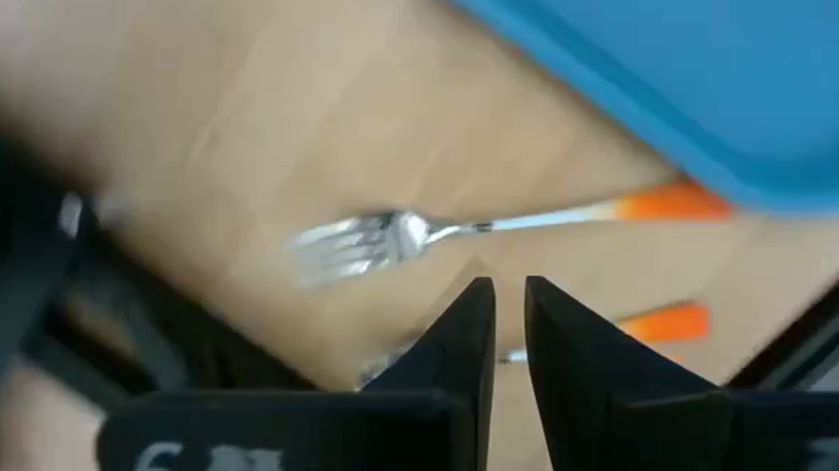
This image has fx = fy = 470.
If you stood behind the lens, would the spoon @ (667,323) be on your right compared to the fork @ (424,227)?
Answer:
yes
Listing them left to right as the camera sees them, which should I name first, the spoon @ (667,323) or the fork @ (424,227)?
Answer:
the fork
